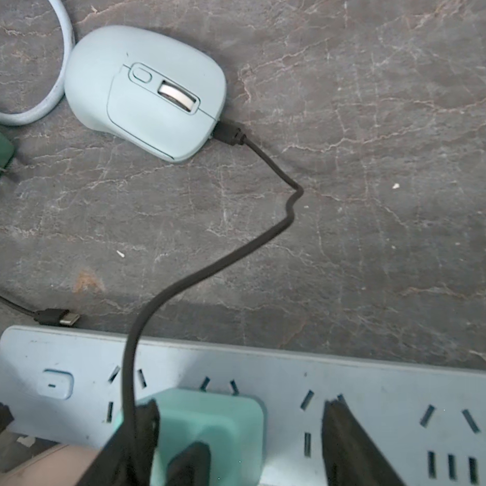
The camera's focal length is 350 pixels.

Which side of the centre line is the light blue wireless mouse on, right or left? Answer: left
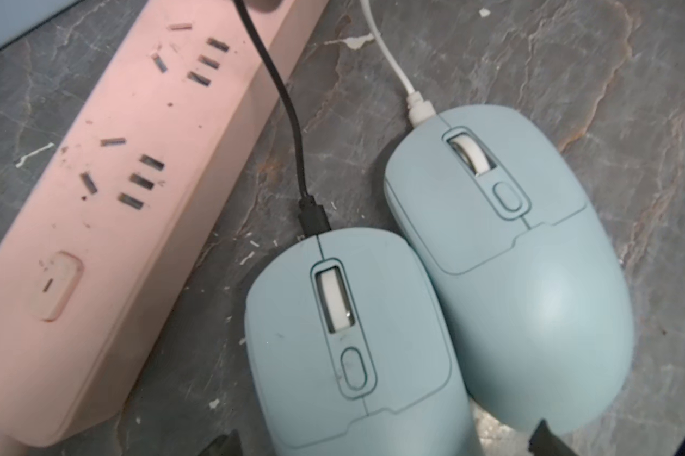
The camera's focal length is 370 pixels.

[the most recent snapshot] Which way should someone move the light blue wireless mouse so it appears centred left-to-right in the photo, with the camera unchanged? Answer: left
